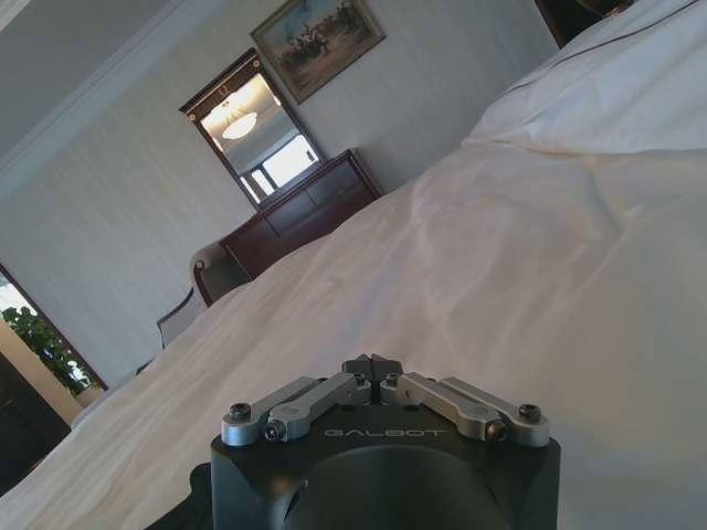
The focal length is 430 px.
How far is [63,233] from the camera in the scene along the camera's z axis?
366.9 cm

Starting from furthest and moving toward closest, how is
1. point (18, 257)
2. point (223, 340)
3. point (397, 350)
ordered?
1. point (18, 257)
2. point (223, 340)
3. point (397, 350)

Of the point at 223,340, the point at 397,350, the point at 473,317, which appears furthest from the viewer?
the point at 223,340

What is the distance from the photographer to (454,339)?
0.298 m

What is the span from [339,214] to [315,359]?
2550mm

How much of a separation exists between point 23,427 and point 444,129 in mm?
4577

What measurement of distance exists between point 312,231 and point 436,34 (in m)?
1.619

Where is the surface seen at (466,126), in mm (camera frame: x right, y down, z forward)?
(861, -1034, 3123)

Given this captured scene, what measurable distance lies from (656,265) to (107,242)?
4.081 meters

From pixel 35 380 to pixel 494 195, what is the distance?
5.032m

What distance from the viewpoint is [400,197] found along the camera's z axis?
111.0cm

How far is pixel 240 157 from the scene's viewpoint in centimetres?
333.8

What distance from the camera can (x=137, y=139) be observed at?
338.2 centimetres

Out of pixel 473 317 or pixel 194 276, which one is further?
pixel 194 276

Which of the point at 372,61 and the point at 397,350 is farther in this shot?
the point at 372,61

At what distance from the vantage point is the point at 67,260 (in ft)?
12.251

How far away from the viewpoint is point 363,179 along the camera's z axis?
2.859 meters

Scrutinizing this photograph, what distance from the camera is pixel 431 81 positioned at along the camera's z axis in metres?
3.071

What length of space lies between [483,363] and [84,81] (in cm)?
384.7

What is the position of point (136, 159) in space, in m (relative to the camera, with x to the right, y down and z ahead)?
(-1.681, -0.873, 3.427)

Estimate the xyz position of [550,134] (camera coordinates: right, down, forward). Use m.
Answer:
(0.303, -0.202, 0.642)

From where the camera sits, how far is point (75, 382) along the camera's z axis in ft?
13.987

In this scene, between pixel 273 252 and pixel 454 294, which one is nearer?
pixel 454 294
